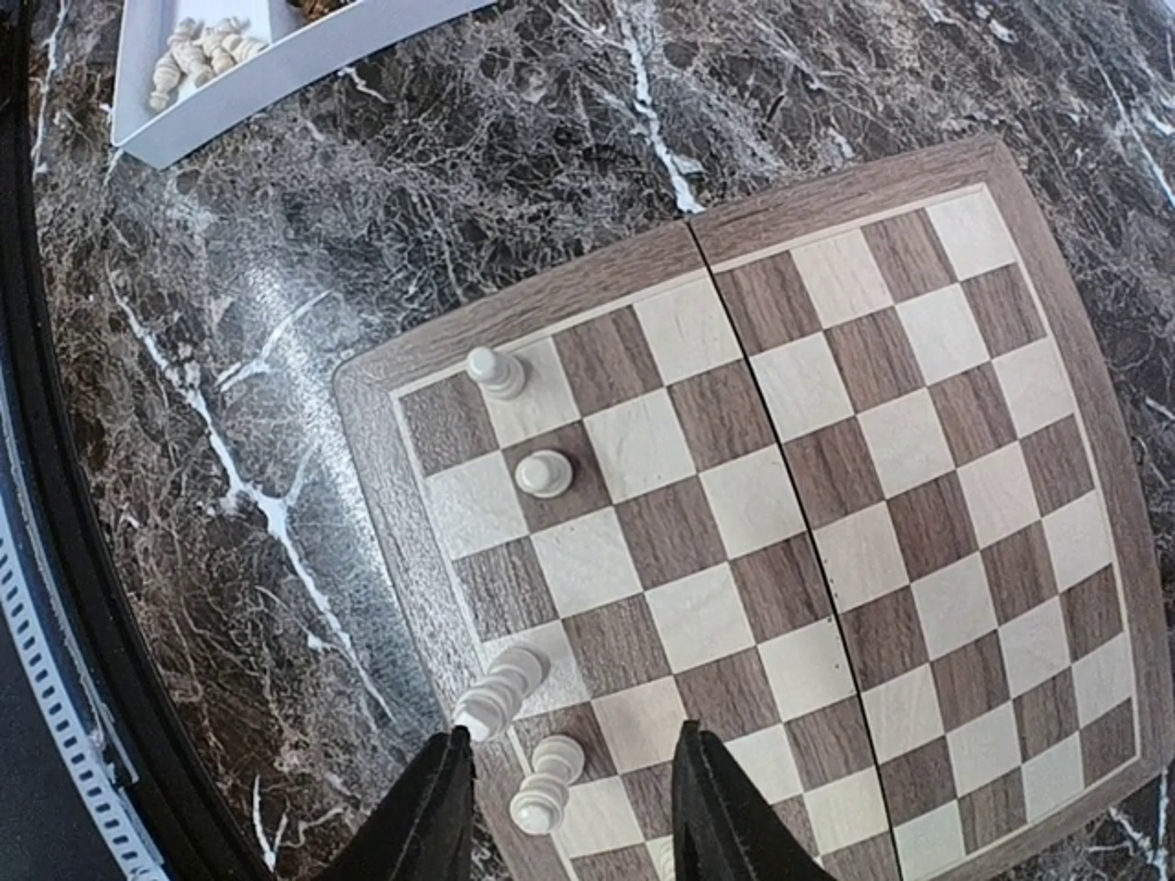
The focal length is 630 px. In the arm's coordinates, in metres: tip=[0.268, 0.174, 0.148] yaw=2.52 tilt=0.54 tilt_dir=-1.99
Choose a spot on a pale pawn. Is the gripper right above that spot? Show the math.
Pale pawn: at (540, 802)
Going straight down, the gripper lands at: (613, 624)
Gap right in the image: about -0.017 m
Gap up in the image: about -0.045 m
Image right, in the arm's axes = (cos(yaw), sin(yaw)) = (cos(2.52), sin(2.52)) = (-0.813, 0.582)
Image up, in the arm's axes = (-sin(yaw), cos(yaw)) = (-0.582, -0.813)
Move = gap right * image right + gap up * image up = -0.017 * (-0.813, 0.582) + (-0.045) * (-0.582, -0.813) = (0.040, 0.027) m
Goal = tip + move = (0.268, 0.174) + (0.040, 0.027) = (0.308, 0.201) m
Distance to move = sqrt(0.040^2 + 0.027^2) = 0.048 m
Lined up (within 0.02 m)? 0.048 >= 0.02, so no
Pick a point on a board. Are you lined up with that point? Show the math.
Board: at (841, 540)
Going straight down, the gripper lands at: (613, 624)
Gap right in the image: about 0.078 m
Gap up in the image: about 0.027 m
Image right, in the arm's axes = (cos(yaw), sin(yaw)) = (cos(2.52), sin(2.52)) = (-0.813, 0.582)
Image up, in the arm's axes = (-sin(yaw), cos(yaw)) = (-0.582, -0.813)
Move = gap right * image right + gap up * image up = 0.078 * (-0.813, 0.582) + 0.027 * (-0.582, -0.813) = (-0.079, 0.023) m
Goal = tip + move = (0.268, 0.174) + (-0.079, 0.023) = (0.189, 0.197) m
Distance to move = sqrt((-0.079)^2 + 0.023^2) = 0.082 m
Lined up (within 0.02 m)? 0.082 >= 0.02, so no
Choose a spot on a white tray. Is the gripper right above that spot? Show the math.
White tray: at (303, 54)
Going straight down, the gripper lands at: (613, 624)
Gap right in the image: about -0.143 m
Gap up in the image: about 0.249 m
Image right, in the arm's axes = (cos(yaw), sin(yaw)) = (cos(2.52), sin(2.52)) = (-0.813, 0.582)
Image up, in the arm's axes = (-sin(yaw), cos(yaw)) = (-0.582, -0.813)
Move = gap right * image right + gap up * image up = -0.143 * (-0.813, 0.582) + 0.249 * (-0.582, -0.813) = (-0.029, -0.286) m
Goal = tip + move = (0.268, 0.174) + (-0.029, -0.286) = (0.239, -0.112) m
Distance to move = sqrt((-0.029)^2 + (-0.286)^2) = 0.287 m
Lined up (within 0.02 m)? 0.287 >= 0.02, so no
